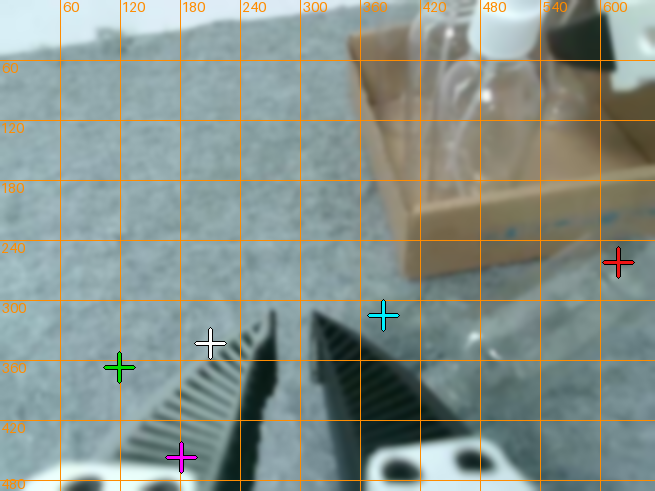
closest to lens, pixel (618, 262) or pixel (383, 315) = pixel (618, 262)
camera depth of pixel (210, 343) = 234 mm
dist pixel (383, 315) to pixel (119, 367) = 136 mm
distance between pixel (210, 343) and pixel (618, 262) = 192 mm
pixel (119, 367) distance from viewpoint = 235 mm
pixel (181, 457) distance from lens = 79 mm
